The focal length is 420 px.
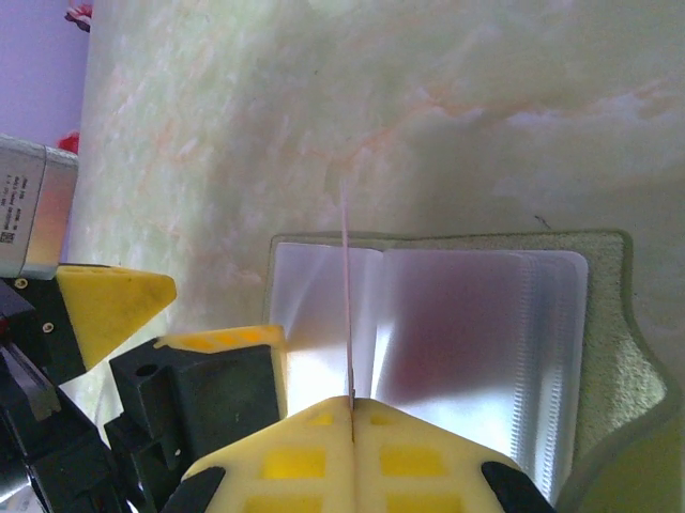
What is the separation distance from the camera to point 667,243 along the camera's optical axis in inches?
3.95

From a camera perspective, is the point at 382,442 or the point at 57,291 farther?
the point at 57,291

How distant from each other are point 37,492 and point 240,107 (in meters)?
0.200

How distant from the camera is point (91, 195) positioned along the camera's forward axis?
0.444 metres

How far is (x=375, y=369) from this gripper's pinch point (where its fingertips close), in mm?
68

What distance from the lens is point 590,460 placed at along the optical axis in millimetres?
108

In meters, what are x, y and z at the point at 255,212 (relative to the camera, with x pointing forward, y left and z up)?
(0.225, 0.049, 0.024)

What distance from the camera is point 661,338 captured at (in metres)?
0.100

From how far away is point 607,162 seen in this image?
0.111 m

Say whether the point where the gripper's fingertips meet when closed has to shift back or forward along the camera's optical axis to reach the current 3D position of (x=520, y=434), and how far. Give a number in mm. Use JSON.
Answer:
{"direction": "forward", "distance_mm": 28}

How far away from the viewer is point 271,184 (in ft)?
0.709

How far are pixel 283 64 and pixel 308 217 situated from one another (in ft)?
0.284

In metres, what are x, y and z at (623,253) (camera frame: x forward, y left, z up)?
(0.106, -0.072, 0.001)

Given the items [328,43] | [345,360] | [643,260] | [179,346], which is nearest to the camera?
[643,260]

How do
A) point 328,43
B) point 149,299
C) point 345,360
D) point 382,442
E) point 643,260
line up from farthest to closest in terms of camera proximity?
1. point 149,299
2. point 328,43
3. point 345,360
4. point 643,260
5. point 382,442

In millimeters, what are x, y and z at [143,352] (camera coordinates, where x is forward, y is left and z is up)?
(131, 64, -30)

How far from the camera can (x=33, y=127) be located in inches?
21.08

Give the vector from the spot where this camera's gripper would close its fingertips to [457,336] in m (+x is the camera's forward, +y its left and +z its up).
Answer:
(0.044, -0.035, 0.011)

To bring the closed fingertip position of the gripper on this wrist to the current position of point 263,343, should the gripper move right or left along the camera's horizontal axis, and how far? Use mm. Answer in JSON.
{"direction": "left", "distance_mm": 32}

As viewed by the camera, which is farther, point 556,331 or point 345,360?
point 345,360

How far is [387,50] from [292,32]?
0.233 ft

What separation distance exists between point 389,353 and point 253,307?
92 mm

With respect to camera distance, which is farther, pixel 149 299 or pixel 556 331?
pixel 149 299

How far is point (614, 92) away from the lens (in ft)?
0.362

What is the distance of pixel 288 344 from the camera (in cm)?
19.7

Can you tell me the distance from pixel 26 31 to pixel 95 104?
185 mm

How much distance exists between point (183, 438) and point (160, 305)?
12.9 centimetres
